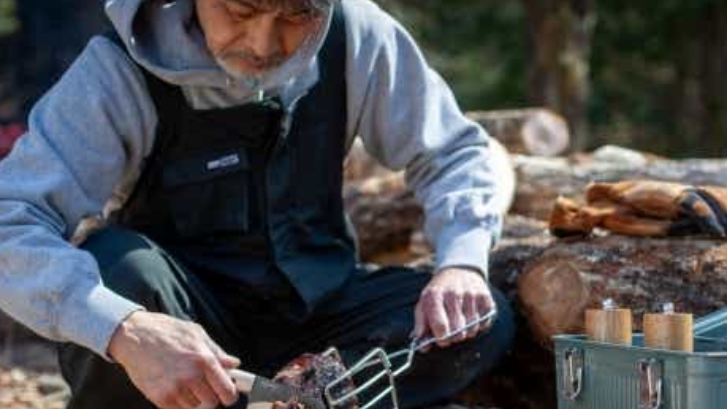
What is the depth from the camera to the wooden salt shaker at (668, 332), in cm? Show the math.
Edges: (642, 329), (694, 329)
Real size parallel to the image plane ≈ 12.0 cm
Size in pixels = 694 − 642 = 52 px
Focal length ≈ 1200 px
Distance from the camera = focal length × real size / size in pixels = 1200 × 12.0 / 52 = 276.9 cm
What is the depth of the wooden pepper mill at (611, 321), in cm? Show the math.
Edges: (584, 321), (632, 321)
Real size parallel to the image plane ≈ 11.8 cm
Size in pixels = 632 − 584 = 48 px
Distance from the camera = focal length × real size / size in pixels = 1200 × 11.8 / 48 = 295.0 cm
